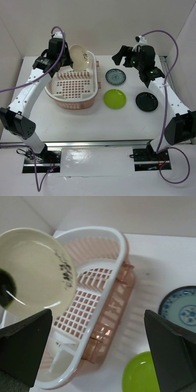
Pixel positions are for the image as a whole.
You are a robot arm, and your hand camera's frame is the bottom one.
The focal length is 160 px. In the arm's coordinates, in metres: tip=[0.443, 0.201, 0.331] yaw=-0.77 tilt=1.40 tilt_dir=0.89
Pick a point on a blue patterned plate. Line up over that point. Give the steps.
Blue patterned plate: at (194, 312)
Where the gripper would land: (159, 355)
Error right in the picture: about 0.098 m
Error up in the picture: about 0.094 m
Picture right, in the arm's axes = (cos(yaw), sin(yaw)) = (cos(-0.77), sin(-0.77)) = (0.718, -0.696)
Picture up, in the arm's axes = (-sin(yaw), cos(yaw)) = (0.696, 0.718)
Move = error right * picture right + error up * picture up = 0.098 * (0.718, -0.696) + 0.094 * (0.696, 0.718) = (0.136, -0.001) m
Goal = tip + move = (0.443, 0.201) + (0.136, -0.001) = (0.579, 0.200) m
Distance to move = sqrt(0.136^2 + (-0.001)^2) = 0.136 m
Lined up already (within 0.02 m)? 0.136 >= 0.02, so no
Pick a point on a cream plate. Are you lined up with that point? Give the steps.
Cream plate: at (30, 273)
Where the gripper would land: (159, 355)
Error right in the picture: about -0.138 m
Error up in the picture: about 0.099 m
Picture right, in the arm's axes = (cos(yaw), sin(yaw)) = (cos(-0.77), sin(-0.77)) = (0.718, -0.696)
Picture up, in the arm's axes = (-sin(yaw), cos(yaw)) = (0.696, 0.718)
Move = error right * picture right + error up * picture up = -0.138 * (0.718, -0.696) + 0.099 * (0.696, 0.718) = (-0.030, 0.167) m
Goal = tip + move = (0.443, 0.201) + (-0.030, 0.167) = (0.413, 0.368) m
Distance to move = sqrt((-0.030)^2 + 0.167^2) = 0.170 m
Lined up (within 0.02 m)? 0.170 >= 0.02, so no
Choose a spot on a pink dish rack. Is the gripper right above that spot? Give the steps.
Pink dish rack: at (104, 297)
Where the gripper would land: (159, 355)
Error right in the picture: about -0.066 m
Error up in the picture: about 0.096 m
Picture right, in the arm's axes = (cos(yaw), sin(yaw)) = (cos(-0.77), sin(-0.77)) = (0.718, -0.696)
Picture up, in the arm's axes = (-sin(yaw), cos(yaw)) = (0.696, 0.718)
Move = error right * picture right + error up * picture up = -0.066 * (0.718, -0.696) + 0.096 * (0.696, 0.718) = (0.019, 0.115) m
Goal = tip + move = (0.443, 0.201) + (0.019, 0.115) = (0.462, 0.316) m
Distance to move = sqrt(0.019^2 + 0.115^2) = 0.117 m
Lined up (within 0.02 m)? 0.117 >= 0.02, so no
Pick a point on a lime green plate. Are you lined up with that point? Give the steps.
Lime green plate: at (141, 375)
Where the gripper would land: (159, 355)
Error right in the picture: about -0.049 m
Error up in the picture: about -0.042 m
Picture right, in the arm's axes = (cos(yaw), sin(yaw)) = (cos(-0.77), sin(-0.77)) = (0.718, -0.696)
Picture up, in the arm's axes = (-sin(yaw), cos(yaw)) = (0.696, 0.718)
Move = error right * picture right + error up * picture up = -0.049 * (0.718, -0.696) + (-0.042) * (0.696, 0.718) = (-0.064, 0.004) m
Goal = tip + move = (0.443, 0.201) + (-0.064, 0.004) = (0.379, 0.205) m
Distance to move = sqrt((-0.064)^2 + 0.004^2) = 0.064 m
Lined up (within 0.02 m)? 0.064 >= 0.02, so no
